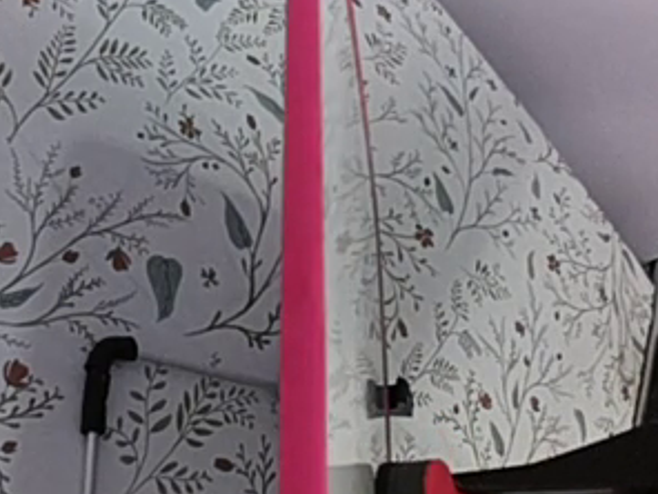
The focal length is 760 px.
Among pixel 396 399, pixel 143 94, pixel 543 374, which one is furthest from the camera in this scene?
pixel 543 374

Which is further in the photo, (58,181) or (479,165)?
(479,165)

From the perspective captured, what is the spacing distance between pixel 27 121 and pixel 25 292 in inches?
3.43

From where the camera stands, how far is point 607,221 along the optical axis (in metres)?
0.72

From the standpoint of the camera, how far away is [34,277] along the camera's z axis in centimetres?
30.8

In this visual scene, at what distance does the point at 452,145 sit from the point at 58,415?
382 millimetres

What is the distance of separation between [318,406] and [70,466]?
225mm

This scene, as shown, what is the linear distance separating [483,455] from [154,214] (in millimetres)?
247

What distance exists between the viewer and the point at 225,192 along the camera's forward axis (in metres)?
0.40

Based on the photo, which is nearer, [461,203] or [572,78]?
[461,203]

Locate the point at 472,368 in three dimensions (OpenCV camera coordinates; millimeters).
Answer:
(92, 78, 480)

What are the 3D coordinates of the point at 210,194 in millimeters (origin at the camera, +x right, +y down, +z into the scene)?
(-62, -27, 394)

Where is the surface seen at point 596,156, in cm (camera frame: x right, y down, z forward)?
(28.0, -9.1, 75.4)

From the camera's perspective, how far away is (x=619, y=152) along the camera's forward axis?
73.8 cm

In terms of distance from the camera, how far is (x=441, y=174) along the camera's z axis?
0.55m

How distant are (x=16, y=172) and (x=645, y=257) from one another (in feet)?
2.23

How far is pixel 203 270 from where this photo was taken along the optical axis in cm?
37.1

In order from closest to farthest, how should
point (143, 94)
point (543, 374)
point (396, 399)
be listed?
point (143, 94) → point (396, 399) → point (543, 374)

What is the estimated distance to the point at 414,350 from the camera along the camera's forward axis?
0.45 m

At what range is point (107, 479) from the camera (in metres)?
0.29

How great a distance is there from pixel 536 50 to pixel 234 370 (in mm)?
508

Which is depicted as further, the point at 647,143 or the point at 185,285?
the point at 647,143

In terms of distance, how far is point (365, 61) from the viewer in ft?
1.80
